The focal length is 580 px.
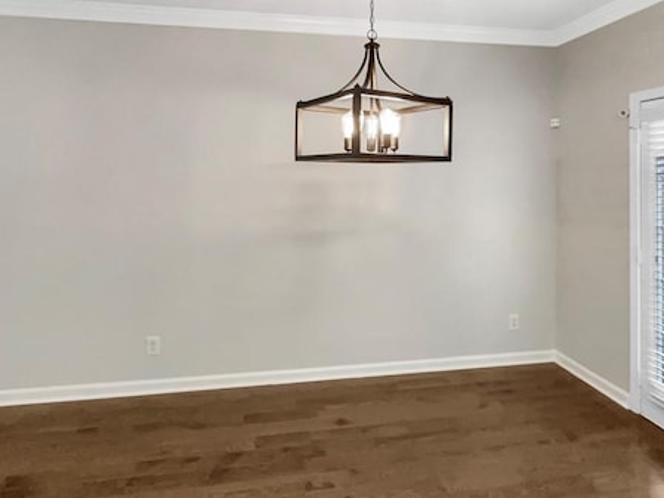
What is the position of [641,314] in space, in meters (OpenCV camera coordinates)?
(2.08, 0.44, 3.83)

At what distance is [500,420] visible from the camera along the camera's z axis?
3.78 metres

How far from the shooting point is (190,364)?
4379 millimetres

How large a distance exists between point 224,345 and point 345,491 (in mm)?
1831

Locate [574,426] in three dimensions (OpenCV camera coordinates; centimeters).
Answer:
(157, 115, 367)

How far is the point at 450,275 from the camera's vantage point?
4.76m

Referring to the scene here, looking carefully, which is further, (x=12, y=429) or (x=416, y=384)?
(x=416, y=384)

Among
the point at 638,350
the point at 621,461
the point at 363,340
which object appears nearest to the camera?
the point at 621,461

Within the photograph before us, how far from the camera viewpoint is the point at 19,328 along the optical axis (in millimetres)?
4113

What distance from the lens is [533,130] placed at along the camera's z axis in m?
4.85

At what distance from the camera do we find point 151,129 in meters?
4.24

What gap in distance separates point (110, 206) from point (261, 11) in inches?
69.8

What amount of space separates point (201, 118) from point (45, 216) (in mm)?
1301

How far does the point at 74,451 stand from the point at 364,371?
2192mm

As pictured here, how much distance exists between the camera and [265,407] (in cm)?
404

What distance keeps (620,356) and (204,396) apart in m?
3.04

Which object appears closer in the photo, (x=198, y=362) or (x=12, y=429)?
(x=12, y=429)

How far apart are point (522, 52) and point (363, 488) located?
12.1ft

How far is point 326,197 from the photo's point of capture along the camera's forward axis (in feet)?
14.8

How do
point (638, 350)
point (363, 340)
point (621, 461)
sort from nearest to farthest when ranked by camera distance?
1. point (621, 461)
2. point (638, 350)
3. point (363, 340)

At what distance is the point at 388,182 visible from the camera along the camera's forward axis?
4609 millimetres

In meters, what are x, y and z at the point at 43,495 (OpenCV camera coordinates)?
(-1.45, 1.24, 2.88)

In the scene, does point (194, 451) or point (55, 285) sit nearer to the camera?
point (194, 451)
